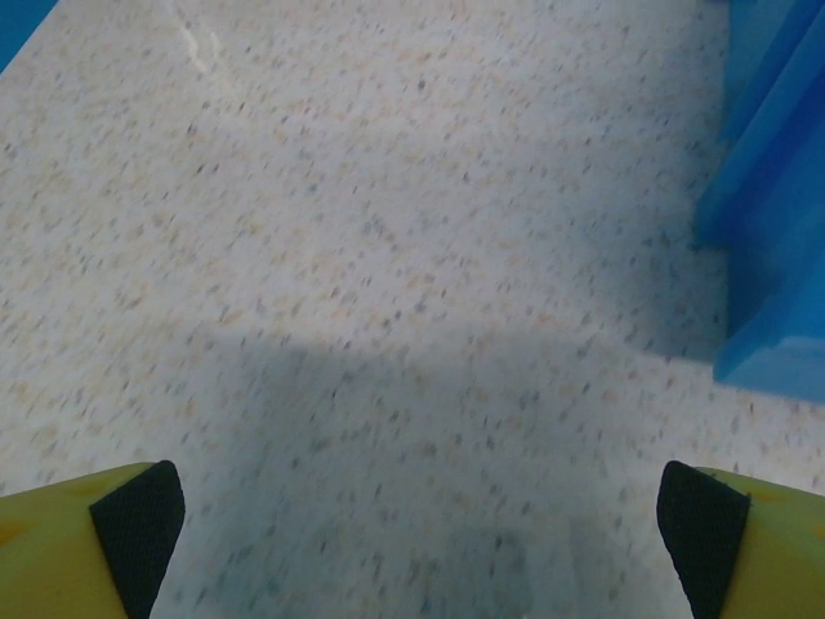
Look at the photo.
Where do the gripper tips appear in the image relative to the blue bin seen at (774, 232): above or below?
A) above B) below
B) below
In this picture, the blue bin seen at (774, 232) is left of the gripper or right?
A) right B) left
A) right
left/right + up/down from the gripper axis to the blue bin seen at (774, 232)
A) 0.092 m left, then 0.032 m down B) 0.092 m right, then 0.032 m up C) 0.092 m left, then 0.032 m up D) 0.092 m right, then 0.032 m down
B) 0.092 m right, then 0.032 m up
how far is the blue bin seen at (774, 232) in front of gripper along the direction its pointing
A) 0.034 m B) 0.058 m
B) 0.058 m
